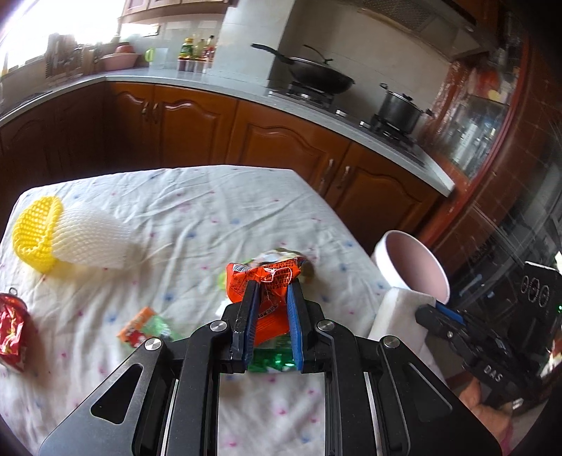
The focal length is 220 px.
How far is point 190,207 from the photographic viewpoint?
0.330 meters

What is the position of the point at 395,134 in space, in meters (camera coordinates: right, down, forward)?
(0.589, -0.451, 0.826)

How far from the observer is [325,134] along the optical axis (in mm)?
711

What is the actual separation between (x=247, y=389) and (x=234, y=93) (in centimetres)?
86.2

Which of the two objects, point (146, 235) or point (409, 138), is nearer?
point (146, 235)

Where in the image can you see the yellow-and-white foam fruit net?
(67,235)

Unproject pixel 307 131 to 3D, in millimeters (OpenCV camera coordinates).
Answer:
(135, -362, 723)

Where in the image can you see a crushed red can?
[11, 329]

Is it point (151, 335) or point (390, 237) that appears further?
point (390, 237)

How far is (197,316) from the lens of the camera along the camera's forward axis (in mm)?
215

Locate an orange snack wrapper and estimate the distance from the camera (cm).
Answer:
(267, 277), 12.4 cm

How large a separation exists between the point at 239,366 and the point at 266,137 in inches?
32.47

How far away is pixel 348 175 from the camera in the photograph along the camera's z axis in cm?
78.3

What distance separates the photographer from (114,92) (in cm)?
76.8

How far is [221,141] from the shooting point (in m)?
0.844

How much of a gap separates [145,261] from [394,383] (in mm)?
276

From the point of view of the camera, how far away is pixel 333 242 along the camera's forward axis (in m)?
0.365

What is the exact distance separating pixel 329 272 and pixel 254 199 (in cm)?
18.3

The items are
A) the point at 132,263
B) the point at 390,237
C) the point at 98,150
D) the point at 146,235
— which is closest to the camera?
the point at 132,263

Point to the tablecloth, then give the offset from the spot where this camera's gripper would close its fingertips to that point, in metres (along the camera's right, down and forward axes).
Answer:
[197,210], offset (-0.116, -0.066, 0.199)

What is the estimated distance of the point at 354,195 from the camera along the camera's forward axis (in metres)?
0.832
